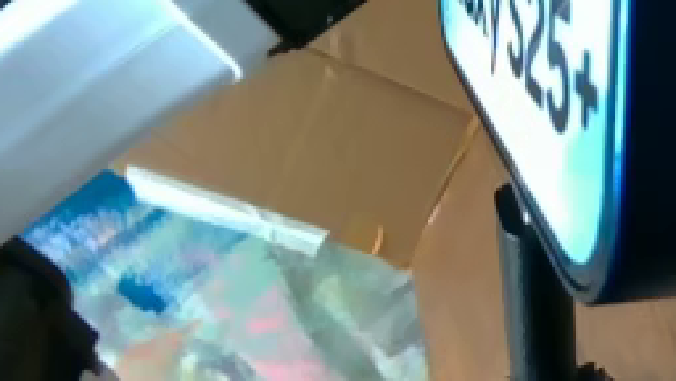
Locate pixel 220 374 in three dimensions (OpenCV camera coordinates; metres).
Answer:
(-0.139, 0.229, 1.149)

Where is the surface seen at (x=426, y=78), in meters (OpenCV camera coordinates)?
(0.101, -0.126, 0.958)

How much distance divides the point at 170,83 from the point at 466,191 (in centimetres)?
71.2

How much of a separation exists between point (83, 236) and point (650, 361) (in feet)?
2.385

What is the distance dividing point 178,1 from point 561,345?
18.6 cm

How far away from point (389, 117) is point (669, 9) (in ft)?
3.096

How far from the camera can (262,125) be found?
99.2 centimetres

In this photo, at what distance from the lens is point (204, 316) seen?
1111mm

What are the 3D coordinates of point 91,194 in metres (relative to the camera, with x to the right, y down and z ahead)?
(-0.266, 0.002, 1.035)

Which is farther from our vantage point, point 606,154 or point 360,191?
point 360,191

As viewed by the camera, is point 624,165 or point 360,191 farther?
point 360,191

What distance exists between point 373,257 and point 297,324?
130 millimetres

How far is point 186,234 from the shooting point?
1.061 meters

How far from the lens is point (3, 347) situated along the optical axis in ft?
1.207

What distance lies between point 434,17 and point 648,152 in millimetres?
904

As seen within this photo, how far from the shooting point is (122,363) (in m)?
1.139

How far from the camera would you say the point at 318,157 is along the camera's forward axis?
1008mm

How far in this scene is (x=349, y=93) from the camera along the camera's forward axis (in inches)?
38.21

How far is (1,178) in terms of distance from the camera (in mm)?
292

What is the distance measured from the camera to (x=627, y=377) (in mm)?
528
